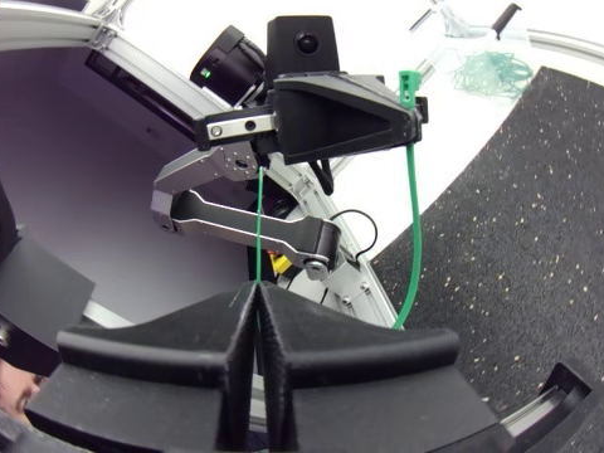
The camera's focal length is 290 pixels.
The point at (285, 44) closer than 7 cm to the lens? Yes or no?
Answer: No
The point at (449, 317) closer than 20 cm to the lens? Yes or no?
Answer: No
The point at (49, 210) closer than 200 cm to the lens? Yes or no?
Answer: Yes
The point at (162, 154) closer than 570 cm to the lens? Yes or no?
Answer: Yes
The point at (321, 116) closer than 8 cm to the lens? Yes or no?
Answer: No
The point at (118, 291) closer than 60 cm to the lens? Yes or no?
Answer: No
